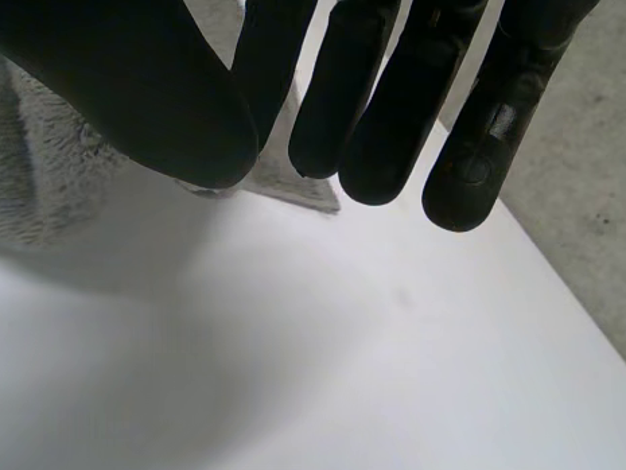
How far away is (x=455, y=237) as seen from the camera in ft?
1.57

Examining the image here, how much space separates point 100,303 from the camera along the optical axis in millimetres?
214

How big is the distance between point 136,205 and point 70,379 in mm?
93

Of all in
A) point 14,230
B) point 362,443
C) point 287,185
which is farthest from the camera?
point 287,185

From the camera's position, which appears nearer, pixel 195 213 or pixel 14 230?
pixel 14 230

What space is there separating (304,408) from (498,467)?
146 mm

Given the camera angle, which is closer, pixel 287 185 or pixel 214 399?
pixel 214 399

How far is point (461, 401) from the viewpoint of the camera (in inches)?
13.19

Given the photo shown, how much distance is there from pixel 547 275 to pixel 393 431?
0.39 m

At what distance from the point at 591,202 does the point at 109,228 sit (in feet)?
1.78

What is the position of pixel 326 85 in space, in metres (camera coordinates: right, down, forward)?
(0.004, -0.042, 0.149)

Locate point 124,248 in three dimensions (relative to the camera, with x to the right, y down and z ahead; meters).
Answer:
(-0.085, 0.006, 0.236)

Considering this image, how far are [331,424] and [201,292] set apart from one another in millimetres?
89

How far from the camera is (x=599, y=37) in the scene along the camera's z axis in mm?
577

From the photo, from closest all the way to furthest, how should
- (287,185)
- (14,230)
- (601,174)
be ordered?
1. (14,230)
2. (287,185)
3. (601,174)

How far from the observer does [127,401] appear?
0.656 feet

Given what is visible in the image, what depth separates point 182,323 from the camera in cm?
23.4

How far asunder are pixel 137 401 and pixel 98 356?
2.3cm

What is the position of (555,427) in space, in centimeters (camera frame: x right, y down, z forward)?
(17.7, 14.0, 39.5)

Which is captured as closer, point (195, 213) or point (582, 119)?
point (195, 213)

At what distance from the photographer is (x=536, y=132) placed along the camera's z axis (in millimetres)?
626

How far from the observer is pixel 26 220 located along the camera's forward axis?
207 millimetres

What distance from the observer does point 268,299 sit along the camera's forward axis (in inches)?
10.89
